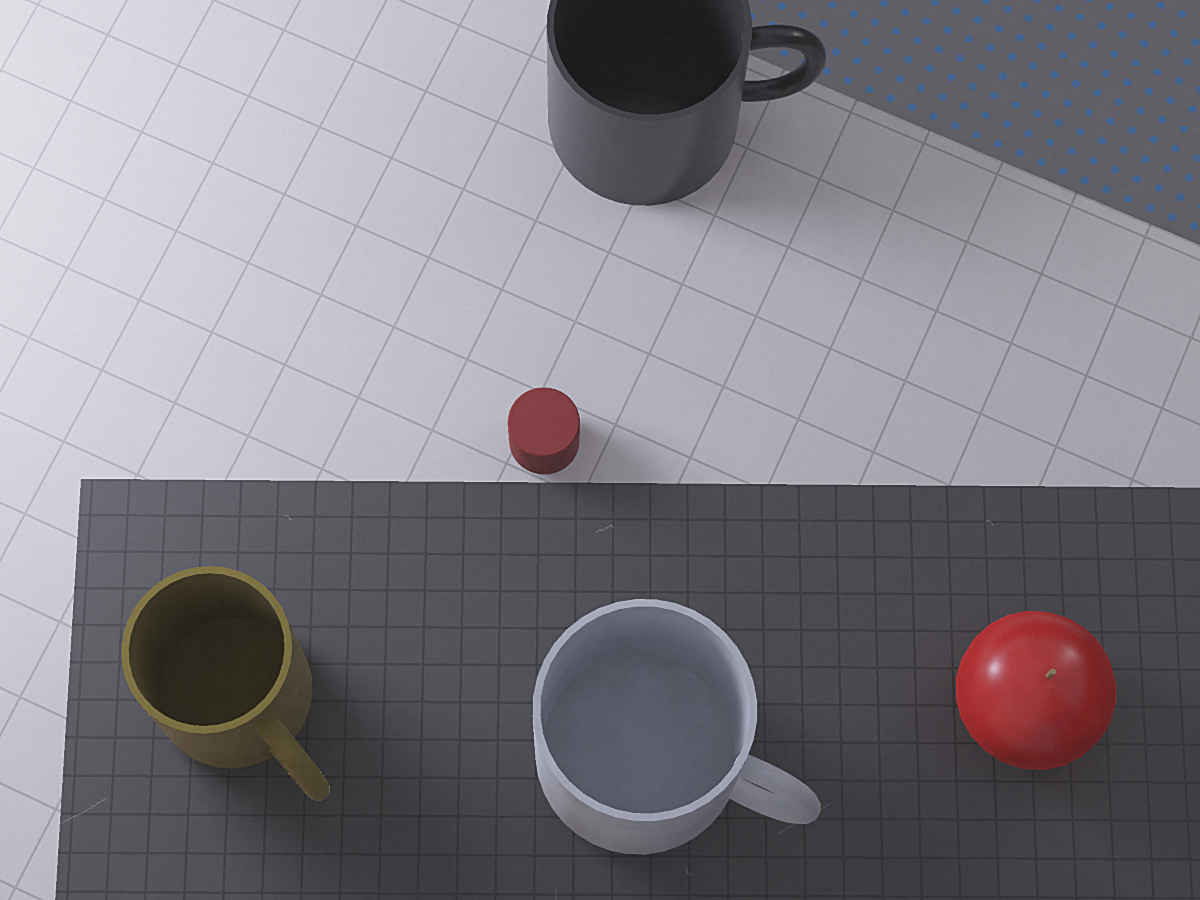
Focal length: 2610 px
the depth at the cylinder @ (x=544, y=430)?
That's 116 centimeters.
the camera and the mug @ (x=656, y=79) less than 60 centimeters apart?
nope
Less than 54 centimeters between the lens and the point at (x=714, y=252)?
nope
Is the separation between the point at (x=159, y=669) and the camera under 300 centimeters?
yep
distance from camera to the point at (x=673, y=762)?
The depth is 114 centimeters.
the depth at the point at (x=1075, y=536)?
Depth: 118 centimeters.
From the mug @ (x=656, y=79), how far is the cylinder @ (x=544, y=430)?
I get 19 centimeters.
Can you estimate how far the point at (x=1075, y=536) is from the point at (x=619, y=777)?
Roughly 23 centimeters.
